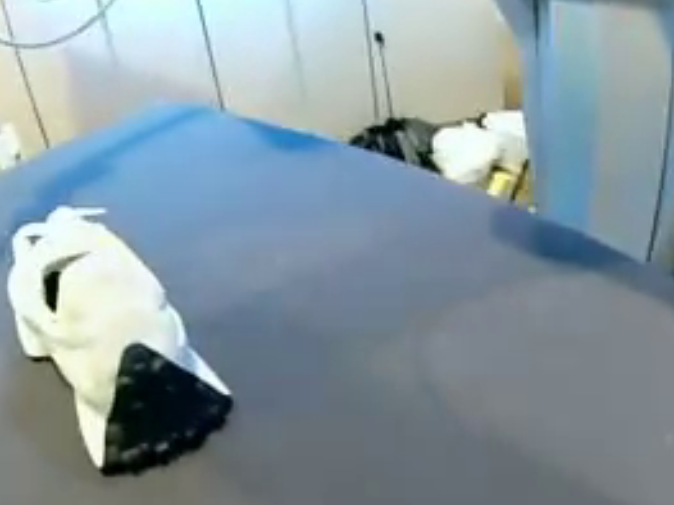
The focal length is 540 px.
distance camera to the point at (249, 183): 26 inches
camera depth of the point at (444, 365): 13 inches
viewer distance to the point at (26, 183): 36 inches
the point at (21, 331) depth estimate: 16 inches
